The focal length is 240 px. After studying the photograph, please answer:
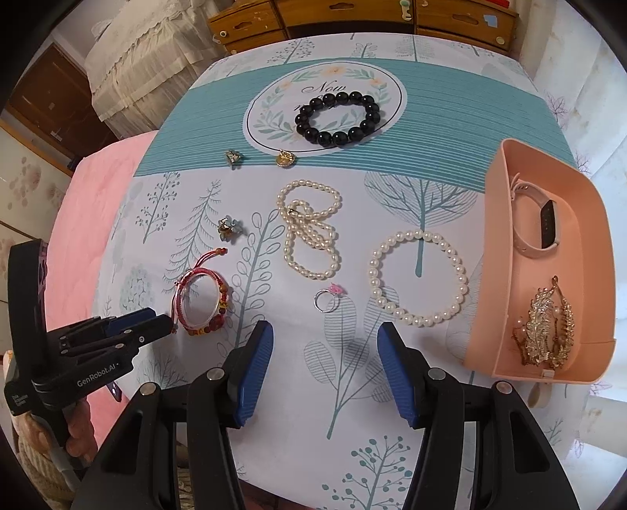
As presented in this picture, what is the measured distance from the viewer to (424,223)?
0.17 m

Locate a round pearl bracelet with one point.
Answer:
(417, 281)

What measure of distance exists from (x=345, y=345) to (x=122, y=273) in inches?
12.25

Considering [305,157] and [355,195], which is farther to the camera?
[305,157]

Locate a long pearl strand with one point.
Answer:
(309, 235)

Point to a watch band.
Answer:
(537, 223)

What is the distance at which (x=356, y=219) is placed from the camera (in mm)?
187

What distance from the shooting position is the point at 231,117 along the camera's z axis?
0.874 ft

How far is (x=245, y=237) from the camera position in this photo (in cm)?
20.6

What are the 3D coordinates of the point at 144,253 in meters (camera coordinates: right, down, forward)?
(-0.226, -0.020, 0.241)

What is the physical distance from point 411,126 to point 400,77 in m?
0.10

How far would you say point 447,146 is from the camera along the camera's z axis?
186 mm

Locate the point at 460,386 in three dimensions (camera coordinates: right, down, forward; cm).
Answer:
(4.7, 4.1, 6.6)

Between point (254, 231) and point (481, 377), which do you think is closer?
point (481, 377)

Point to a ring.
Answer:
[325, 300]

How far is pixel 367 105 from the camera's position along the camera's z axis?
8.03 inches

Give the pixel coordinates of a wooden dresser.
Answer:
[352,15]

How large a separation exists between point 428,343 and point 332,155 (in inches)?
7.12

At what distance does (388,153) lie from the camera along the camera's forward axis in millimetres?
196

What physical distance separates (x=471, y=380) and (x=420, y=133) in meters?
0.22

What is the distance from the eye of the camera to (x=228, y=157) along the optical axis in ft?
0.74

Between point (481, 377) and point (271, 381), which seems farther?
point (271, 381)

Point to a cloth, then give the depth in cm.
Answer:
(352, 392), 15.5 cm
